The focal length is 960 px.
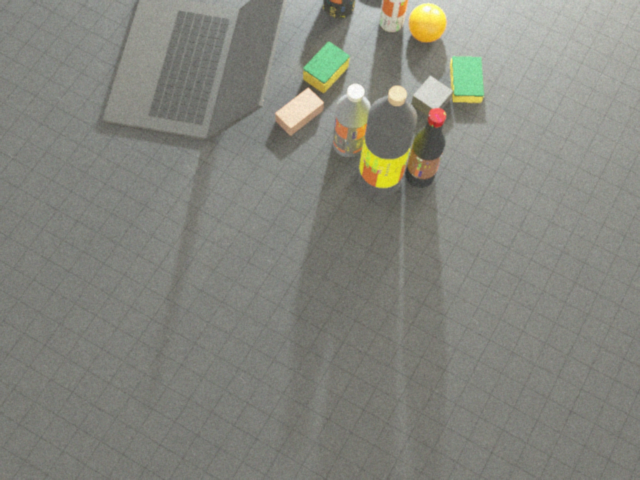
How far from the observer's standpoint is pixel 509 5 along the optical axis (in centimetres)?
209.8

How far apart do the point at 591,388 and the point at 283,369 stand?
56.8 cm

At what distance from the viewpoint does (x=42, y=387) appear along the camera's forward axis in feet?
5.648

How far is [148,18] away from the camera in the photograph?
203.3 cm

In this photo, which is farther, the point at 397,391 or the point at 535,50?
the point at 535,50

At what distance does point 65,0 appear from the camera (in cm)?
205.7

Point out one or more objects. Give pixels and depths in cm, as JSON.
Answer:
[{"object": "block", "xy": [299, 111], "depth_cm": 193.5}, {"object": "bottle", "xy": [351, 122], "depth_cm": 180.8}]

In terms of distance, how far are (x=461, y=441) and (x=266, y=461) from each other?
350 mm

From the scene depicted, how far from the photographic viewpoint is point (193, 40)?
2014 mm

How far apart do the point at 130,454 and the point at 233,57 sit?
0.820 metres

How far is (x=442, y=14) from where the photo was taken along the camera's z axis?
2003 mm

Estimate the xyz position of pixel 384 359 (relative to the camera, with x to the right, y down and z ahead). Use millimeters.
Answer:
(119, 221, 1767)

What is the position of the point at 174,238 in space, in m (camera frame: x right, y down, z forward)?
(-0.281, -0.003, 1.847)

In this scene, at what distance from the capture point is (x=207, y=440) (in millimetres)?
1695

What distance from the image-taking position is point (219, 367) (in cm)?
174.9

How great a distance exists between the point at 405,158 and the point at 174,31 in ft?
1.958

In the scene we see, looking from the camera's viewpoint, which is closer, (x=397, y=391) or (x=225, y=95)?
(x=397, y=391)

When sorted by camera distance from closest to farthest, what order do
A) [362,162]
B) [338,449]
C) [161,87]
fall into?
[338,449] < [362,162] < [161,87]
